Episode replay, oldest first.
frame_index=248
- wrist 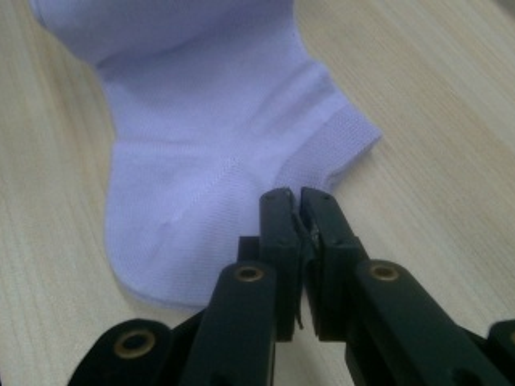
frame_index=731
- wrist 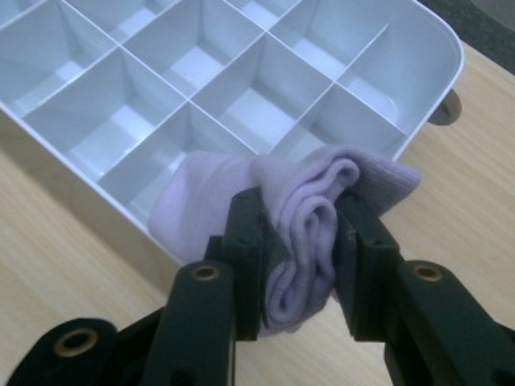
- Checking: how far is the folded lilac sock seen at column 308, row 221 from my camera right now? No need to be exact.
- 9 cm
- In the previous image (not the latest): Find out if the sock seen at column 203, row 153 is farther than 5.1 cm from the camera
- yep
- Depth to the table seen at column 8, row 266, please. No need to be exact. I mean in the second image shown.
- 23 cm
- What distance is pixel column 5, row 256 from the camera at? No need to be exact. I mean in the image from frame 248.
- 12 cm
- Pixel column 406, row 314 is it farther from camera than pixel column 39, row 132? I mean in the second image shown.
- nope
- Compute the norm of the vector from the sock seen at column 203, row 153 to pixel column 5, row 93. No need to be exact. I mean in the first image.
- 10 cm
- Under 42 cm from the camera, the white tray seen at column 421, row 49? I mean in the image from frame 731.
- yep
